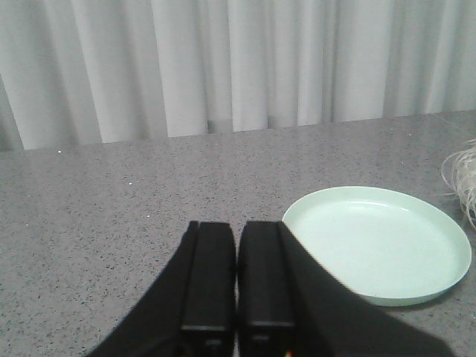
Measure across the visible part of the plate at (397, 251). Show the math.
Physical span ≈ 17.2 cm
Edges: (308, 194), (451, 285)
Span in the image = √((451 − 308)² + (285 − 194)²) = 169 px
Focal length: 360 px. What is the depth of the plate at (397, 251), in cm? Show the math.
Depth = focal length × physical span ÷ span in the image = 360 × 17.2 ÷ 169 = 36.6 cm
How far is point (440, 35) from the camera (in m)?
0.715
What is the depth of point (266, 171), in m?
0.566
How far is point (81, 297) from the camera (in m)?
0.364
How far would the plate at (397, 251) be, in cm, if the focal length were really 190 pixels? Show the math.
Depth = focal length × physical span ÷ span in the image = 190 × 17.2 ÷ 169 = 19.3 cm
